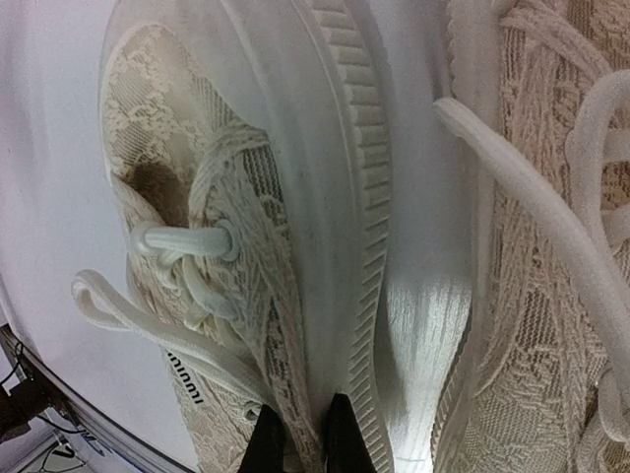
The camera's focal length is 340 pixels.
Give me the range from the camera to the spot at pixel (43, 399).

~404mm.

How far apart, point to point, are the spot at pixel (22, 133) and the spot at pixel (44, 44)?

~90mm.

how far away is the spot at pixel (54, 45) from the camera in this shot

~164mm.

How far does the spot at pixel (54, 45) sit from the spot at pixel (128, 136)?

~176mm.

